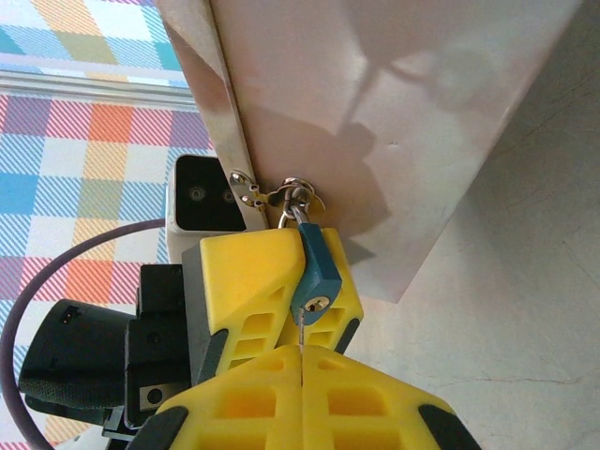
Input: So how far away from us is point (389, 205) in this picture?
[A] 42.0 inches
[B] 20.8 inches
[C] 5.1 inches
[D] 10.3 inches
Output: C
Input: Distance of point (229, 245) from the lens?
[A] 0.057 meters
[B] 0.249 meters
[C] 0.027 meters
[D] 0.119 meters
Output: D
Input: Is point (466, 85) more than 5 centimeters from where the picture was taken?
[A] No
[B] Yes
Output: B
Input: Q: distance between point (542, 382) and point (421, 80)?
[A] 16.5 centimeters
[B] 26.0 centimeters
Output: A
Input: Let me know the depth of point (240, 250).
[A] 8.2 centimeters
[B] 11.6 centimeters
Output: B
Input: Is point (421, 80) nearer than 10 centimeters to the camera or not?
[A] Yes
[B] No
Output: A
